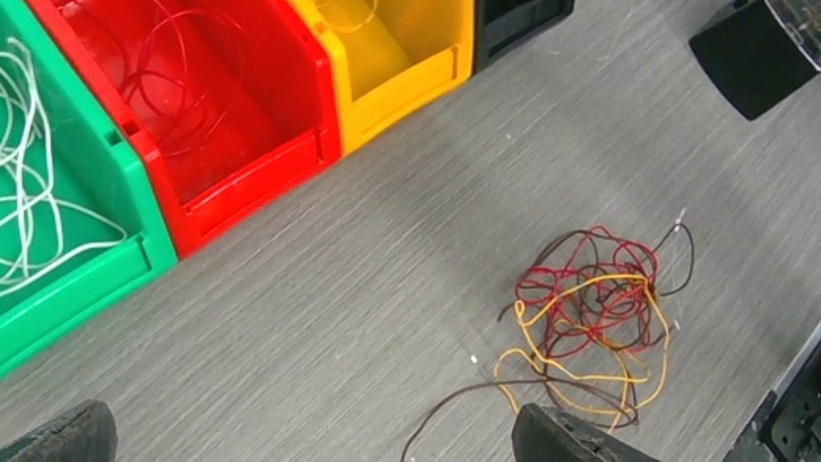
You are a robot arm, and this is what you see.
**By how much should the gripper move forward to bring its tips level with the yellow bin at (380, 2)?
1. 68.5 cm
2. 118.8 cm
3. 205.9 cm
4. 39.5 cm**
4.

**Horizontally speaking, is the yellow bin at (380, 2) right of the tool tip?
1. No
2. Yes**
2.

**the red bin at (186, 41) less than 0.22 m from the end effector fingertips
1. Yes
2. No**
2.

